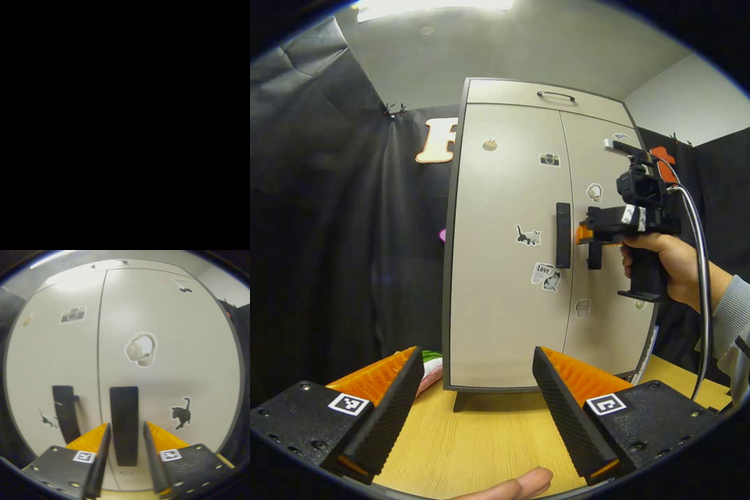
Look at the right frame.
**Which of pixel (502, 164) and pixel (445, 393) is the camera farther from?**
pixel (445, 393)

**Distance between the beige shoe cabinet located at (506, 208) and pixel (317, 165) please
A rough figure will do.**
~545 mm

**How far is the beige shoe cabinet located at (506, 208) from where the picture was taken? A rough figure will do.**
~443 mm

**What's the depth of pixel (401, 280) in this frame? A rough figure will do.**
~829 mm

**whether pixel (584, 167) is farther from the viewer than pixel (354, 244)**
no

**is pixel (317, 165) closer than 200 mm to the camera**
no

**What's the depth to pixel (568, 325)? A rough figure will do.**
~448 mm

